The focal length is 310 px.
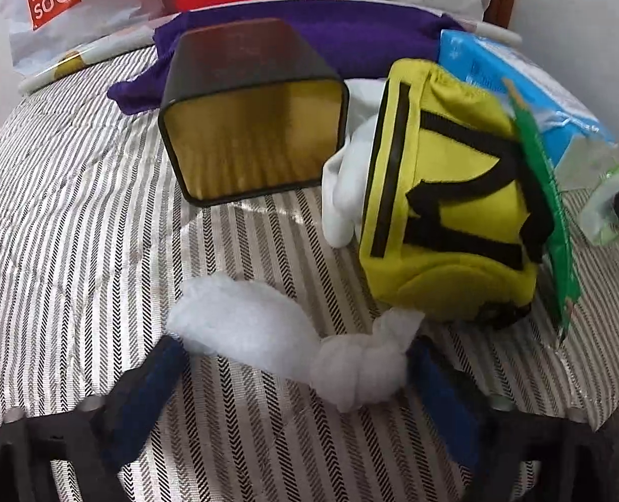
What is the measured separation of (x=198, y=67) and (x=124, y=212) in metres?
0.09

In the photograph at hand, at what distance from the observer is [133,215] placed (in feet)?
0.49

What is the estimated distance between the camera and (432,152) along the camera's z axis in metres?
0.11

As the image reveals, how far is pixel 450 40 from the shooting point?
0.20 meters

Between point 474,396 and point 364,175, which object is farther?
point 364,175

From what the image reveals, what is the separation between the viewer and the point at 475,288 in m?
0.09

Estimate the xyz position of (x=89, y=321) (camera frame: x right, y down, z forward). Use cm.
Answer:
(-10.2, 3.3, 11.5)

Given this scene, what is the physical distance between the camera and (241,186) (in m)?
0.15

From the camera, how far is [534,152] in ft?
0.32

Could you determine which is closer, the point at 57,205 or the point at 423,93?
the point at 423,93

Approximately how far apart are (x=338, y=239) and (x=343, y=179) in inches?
1.09

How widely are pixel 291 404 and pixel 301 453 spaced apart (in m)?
0.02

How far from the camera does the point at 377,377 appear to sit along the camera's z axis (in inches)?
3.61

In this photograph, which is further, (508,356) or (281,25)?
(281,25)

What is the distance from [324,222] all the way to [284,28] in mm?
129

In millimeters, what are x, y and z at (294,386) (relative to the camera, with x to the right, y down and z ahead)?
(-5, 51, 108)

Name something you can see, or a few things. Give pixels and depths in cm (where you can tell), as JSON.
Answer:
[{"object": "purple cloth", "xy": [301, 36]}, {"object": "white fluffy wad", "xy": [280, 338], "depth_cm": 9.7}, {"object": "black box", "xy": [250, 127], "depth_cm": 12.2}, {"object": "yellow pouch", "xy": [447, 207], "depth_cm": 9.8}, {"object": "striped bed cover", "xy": [48, 233], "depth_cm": 14.1}, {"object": "white cloth", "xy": [346, 192], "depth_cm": 12.2}]

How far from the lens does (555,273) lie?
10.4cm
